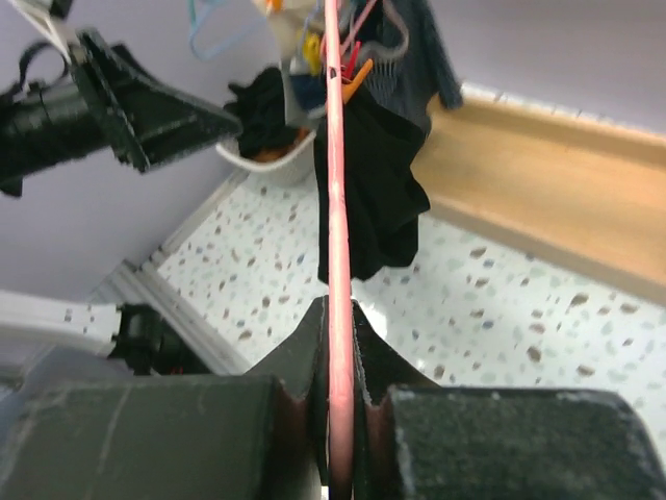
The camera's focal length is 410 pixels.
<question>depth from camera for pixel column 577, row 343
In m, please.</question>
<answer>0.546 m</answer>
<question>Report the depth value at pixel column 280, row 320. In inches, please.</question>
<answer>27.7 in</answer>
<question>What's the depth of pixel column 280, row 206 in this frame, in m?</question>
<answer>0.838 m</answer>
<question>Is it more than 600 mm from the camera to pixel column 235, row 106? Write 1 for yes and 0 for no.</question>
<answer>1</answer>
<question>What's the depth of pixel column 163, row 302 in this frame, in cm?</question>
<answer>80.5 cm</answer>
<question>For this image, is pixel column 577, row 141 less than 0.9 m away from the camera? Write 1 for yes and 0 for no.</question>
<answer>1</answer>
